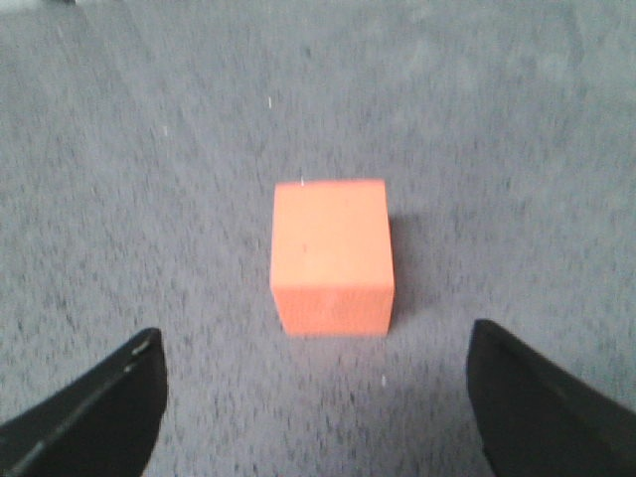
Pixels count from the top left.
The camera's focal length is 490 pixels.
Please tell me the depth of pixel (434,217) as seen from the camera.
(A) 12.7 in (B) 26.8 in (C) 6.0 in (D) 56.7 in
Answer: A
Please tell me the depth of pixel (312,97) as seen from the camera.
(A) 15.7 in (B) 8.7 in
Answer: A
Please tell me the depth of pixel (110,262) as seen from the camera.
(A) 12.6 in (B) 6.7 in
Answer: A
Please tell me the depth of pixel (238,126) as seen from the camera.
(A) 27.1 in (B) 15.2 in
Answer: B
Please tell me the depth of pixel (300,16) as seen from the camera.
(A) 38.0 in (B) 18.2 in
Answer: B
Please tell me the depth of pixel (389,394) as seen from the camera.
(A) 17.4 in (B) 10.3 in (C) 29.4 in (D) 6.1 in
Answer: B
